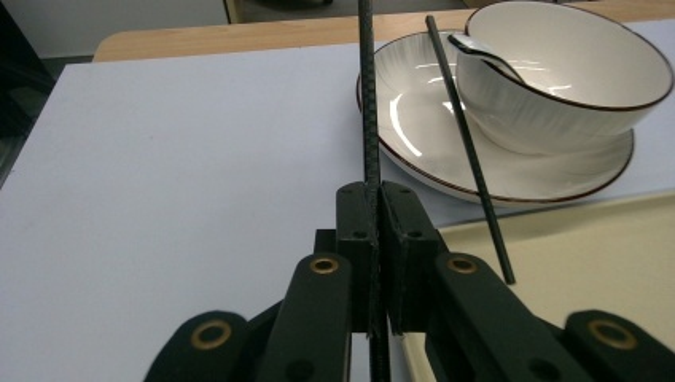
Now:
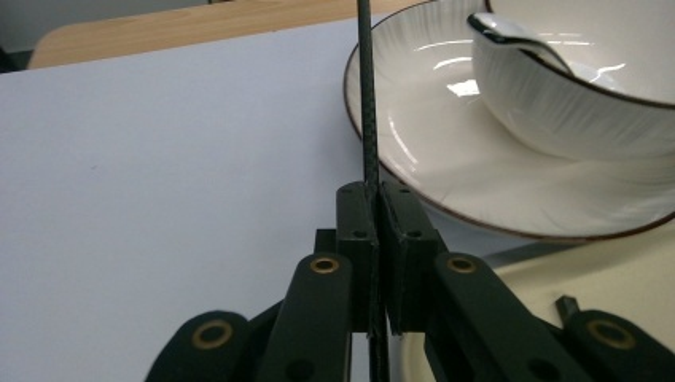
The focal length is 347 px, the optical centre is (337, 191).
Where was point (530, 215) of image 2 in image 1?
[496, 191]
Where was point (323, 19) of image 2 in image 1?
[340, 42]
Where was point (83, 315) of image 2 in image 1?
[147, 243]
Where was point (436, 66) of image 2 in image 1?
[431, 80]
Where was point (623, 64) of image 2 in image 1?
[570, 85]
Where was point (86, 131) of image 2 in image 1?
[146, 112]
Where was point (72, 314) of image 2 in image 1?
[138, 241]
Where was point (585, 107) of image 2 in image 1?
[530, 105]
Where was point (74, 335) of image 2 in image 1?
[140, 255]
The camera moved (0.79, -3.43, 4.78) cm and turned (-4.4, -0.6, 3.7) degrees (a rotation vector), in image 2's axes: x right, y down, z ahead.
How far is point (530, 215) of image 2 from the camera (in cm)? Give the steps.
In image 1: (496, 191)
Lens distortion: small
With the camera's turn undone = (496, 191) rotated by (4.4, 0.6, -3.7) degrees = (500, 154)
Disparity in y = 154 − 215 = -61 px
Pixels from centre = 154 − 191 = -37 px
Depth = (focal length × move down − pixels from centre × move ahead) / disparity = (347 × (-3.43) − (-37) × 4.78) / (-61) = (-1190.21 − (-176.86)) / (-61) = -1013.35 / (-61) = 16.6 cm
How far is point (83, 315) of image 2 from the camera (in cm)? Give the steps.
In image 1: (147, 243)
Lens distortion: small
With the camera's turn undone = (147, 243) rotated by (4.4, 0.6, -3.7) degrees = (156, 228)
Disparity in y = 228 − 315 = -87 px
Pixels from centre = 228 − 191 = 37 px
Depth = (focal length × move down − pixels from centre × move ahead) / disparity = (347 × (-3.43) − 37 × 4.78) / (-87) = (-1190.21 − 176.86) / (-87) = -1367.07 / (-87) = 15.7 cm
